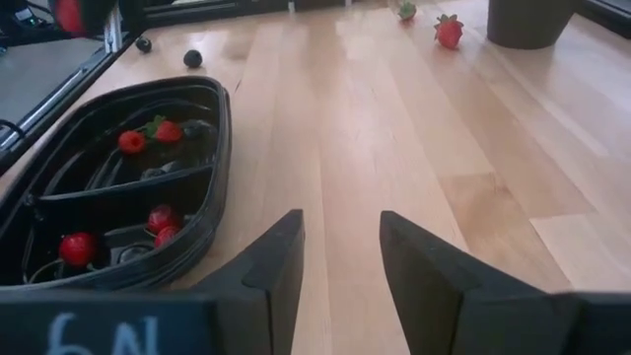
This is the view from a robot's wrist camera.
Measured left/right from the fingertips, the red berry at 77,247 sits 173 mm to the left.
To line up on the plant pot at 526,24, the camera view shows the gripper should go up.
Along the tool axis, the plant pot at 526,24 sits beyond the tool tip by 316 mm.
